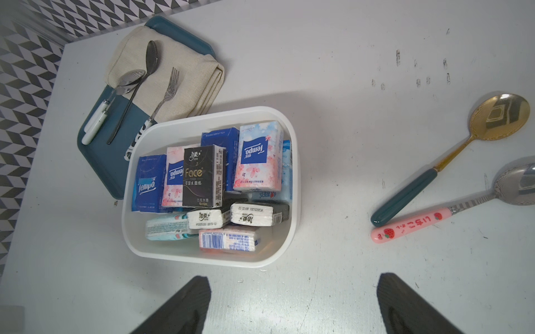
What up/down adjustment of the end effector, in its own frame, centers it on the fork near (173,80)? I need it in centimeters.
up: 8
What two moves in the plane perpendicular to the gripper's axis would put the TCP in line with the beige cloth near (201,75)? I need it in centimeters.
left: 13 / up: 8
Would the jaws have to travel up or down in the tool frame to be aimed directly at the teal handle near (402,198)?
down
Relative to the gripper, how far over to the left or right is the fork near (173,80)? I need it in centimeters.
left: 19
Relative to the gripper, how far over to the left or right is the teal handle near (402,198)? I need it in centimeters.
right: 13
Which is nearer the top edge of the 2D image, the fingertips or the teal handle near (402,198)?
the teal handle near (402,198)
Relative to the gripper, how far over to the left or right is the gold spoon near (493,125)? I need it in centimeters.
right: 22
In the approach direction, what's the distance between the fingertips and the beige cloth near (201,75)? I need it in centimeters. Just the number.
28
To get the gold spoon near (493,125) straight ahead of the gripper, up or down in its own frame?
up
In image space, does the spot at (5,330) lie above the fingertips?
no
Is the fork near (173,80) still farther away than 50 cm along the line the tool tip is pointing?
no
